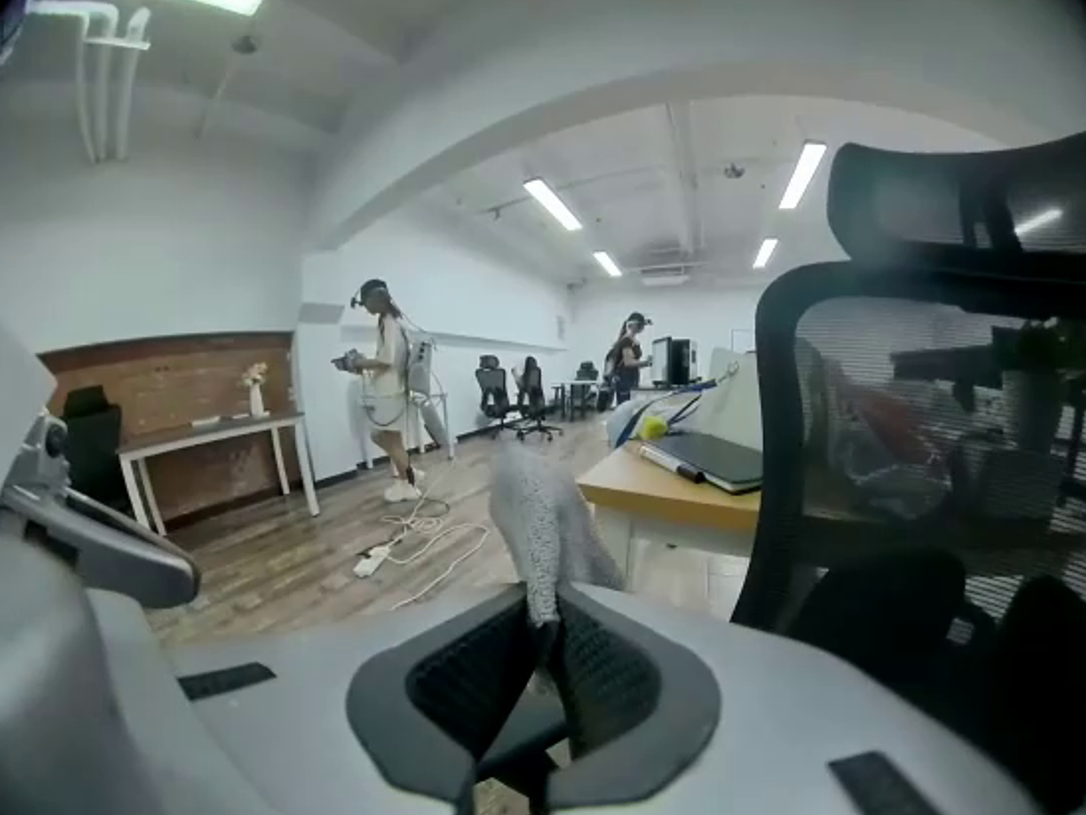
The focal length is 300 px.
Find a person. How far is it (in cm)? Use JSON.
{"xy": [385, 391], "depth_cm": 189.2}
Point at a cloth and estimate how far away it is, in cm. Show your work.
Position in the image: (538, 516)
Edges: (506, 542), (592, 511)
Apparent size = sqrt((592 - 506)^2 + (542 - 511)^2) = 91 px
True size: about 3.7 cm
Depth = focal length * true size / apparent size = 300 * 3.7 / 91 = 12.2 cm
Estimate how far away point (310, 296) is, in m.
1.92
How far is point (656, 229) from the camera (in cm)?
396.1
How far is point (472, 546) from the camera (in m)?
1.52
